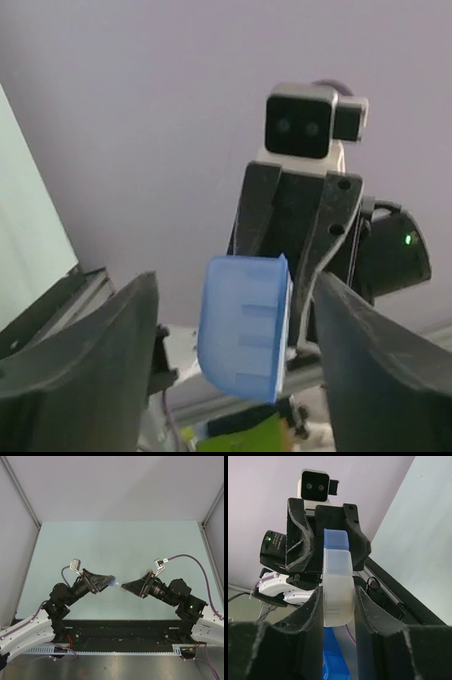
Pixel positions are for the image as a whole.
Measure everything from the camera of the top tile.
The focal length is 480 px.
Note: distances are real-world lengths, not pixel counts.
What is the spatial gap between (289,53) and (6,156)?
1.449 feet

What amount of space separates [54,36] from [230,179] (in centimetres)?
35.8

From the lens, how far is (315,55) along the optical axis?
73.9 cm

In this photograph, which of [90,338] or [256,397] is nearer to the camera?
[90,338]

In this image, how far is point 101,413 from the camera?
3.66 inches

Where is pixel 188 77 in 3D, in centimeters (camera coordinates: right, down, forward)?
(-5.9, -23.5, 75.9)

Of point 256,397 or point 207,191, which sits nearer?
point 256,397

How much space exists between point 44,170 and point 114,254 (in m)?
0.182

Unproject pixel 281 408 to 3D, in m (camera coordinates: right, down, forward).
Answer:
(0.127, 0.413, 1.089)

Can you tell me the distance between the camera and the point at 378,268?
336mm

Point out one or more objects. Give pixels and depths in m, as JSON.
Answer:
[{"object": "blue cap", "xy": [247, 329], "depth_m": 0.129}]

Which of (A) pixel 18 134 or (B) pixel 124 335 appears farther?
(A) pixel 18 134

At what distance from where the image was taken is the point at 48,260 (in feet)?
2.217

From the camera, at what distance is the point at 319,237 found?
0.240 metres

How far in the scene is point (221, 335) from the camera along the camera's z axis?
5.10 inches

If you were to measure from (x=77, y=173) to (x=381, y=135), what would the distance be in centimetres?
50.1

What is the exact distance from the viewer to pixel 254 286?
131 millimetres

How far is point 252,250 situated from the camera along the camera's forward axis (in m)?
0.254
